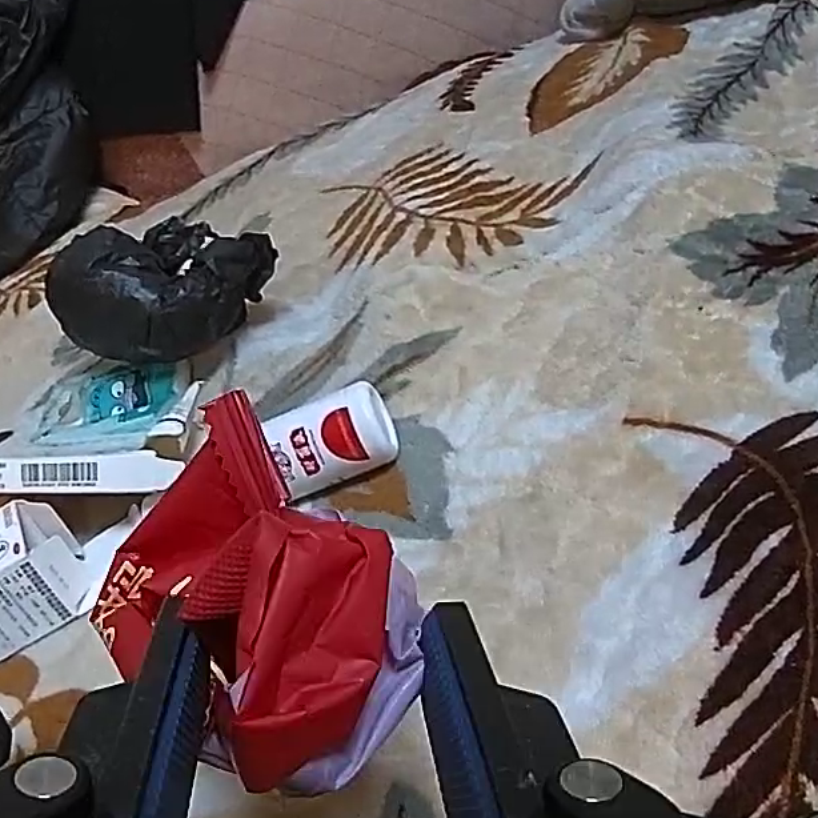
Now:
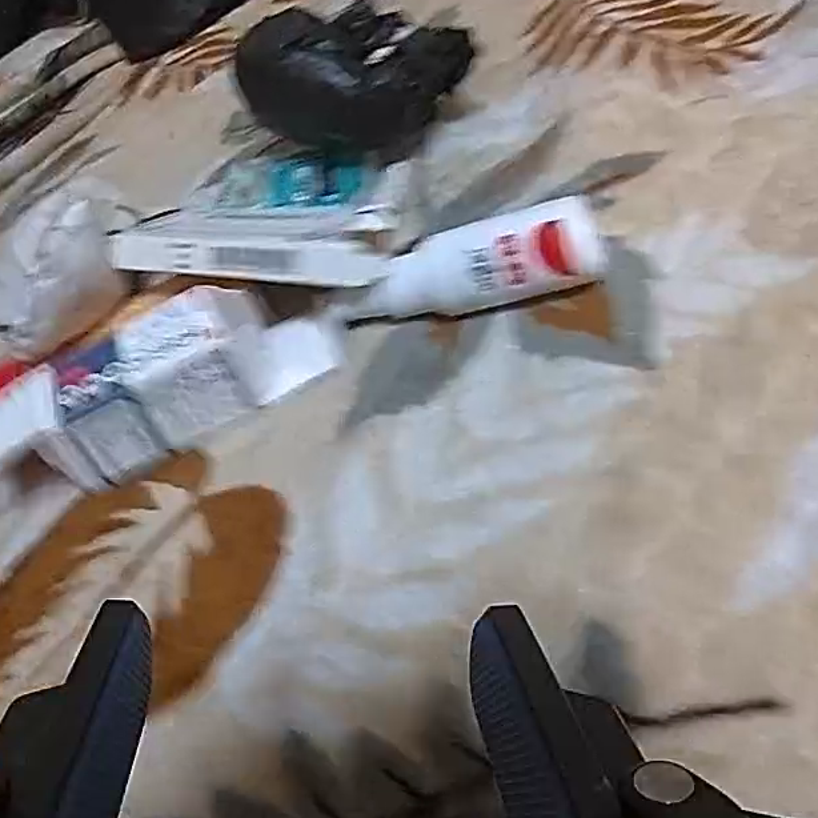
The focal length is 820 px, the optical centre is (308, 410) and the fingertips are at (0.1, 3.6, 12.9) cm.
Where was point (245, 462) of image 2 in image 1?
[66, 668]
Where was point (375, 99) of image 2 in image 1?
[179, 310]
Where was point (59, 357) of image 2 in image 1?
out of view
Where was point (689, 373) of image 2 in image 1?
[483, 537]
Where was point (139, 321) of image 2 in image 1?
out of view
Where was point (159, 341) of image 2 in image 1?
out of view
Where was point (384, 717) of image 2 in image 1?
out of view
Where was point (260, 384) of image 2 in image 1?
[74, 593]
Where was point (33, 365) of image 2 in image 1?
out of view
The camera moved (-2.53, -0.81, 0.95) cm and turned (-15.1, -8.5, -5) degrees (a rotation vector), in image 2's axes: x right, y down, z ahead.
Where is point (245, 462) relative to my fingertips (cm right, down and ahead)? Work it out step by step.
Match in image 1: (66, 668)
Lens distortion: too large to triangulate
Depth by eye ≈ 28.6 cm
Right of the camera = (x − centre x) × depth ÷ focal length = (245 − 308) × 28.6 ÷ 820 = -2.2 cm
Down from the camera = (y − centre y) × depth ÷ focal length = (462 − 410) × 28.6 ÷ 820 = 1.8 cm
From the fingertips = (right, down, depth) − fingertips = (-2.2, 1.8, 28.6) − (0.1, 3.6, 12.9) = (-2.3, -1.8, 15.7) cm
Is that point where the fingertips would close? no
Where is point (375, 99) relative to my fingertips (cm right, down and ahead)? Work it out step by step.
Match in image 1: (179, 310)
Lens distortion: too large to triangulate
Depth by eye ≈ 31.5 cm
Right of the camera ≈ 2.7 cm
Down from the camera ≈ -12.6 cm
From the fingertips = (right, down, depth) − fingertips = (2.7, -12.6, 31.5) − (0.1, 3.6, 12.9) = (2.6, -16.2, 18.6) cm
Is that point where the fingertips would close? no
